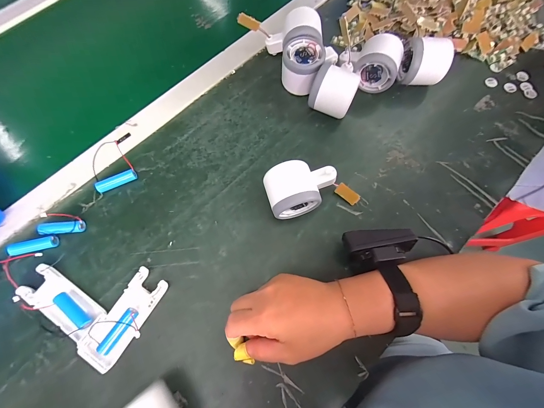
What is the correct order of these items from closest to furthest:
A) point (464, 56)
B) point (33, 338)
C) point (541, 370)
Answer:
1. point (541, 370)
2. point (33, 338)
3. point (464, 56)

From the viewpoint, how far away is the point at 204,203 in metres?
0.323

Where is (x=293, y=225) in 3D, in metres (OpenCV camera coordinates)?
(0.028, 0.027, 0.314)

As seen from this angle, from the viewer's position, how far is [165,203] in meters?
0.323

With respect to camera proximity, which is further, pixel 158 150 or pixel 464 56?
pixel 464 56

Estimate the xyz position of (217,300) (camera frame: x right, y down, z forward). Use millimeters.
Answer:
(-65, 114, 288)

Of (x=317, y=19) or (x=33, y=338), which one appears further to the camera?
(x=317, y=19)

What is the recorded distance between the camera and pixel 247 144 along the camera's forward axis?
1.147 feet

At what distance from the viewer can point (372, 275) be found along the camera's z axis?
0.248 metres

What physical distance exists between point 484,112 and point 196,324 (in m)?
0.486

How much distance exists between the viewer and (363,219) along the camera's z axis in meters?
0.315

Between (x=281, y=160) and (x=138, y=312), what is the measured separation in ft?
0.850

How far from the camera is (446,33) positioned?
391mm

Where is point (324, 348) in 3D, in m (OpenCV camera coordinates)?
(0.048, 0.132, 0.222)

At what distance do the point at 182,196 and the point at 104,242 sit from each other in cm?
11.1

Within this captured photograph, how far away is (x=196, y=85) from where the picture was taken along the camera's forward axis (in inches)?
14.79

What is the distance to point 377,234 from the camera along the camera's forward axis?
0.264 metres

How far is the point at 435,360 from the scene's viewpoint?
24.4cm

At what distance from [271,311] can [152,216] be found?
0.198 metres

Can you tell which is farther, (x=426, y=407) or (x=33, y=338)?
(x=33, y=338)

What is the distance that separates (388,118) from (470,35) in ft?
0.653

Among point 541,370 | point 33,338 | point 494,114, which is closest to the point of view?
point 541,370

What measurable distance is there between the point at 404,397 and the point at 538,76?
53.9 cm
